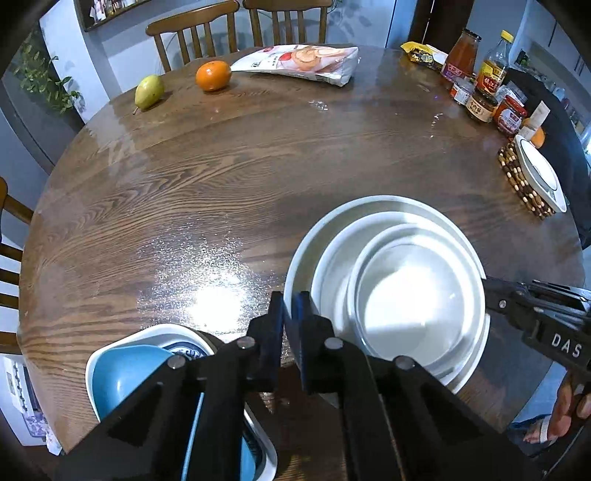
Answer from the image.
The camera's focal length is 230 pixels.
Question: Locate a round wooden table and estimate the distance from the camera (metres).
Answer: (221, 178), 0.22 meters

Question: Give a pixel on a snack bag, and its distance along the optical axis in metres.
Answer: (299, 63), 0.28 meters

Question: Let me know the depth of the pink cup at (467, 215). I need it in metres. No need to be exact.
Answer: No pink cup in this image

Question: Locate the pear with one point.
Answer: (149, 90)

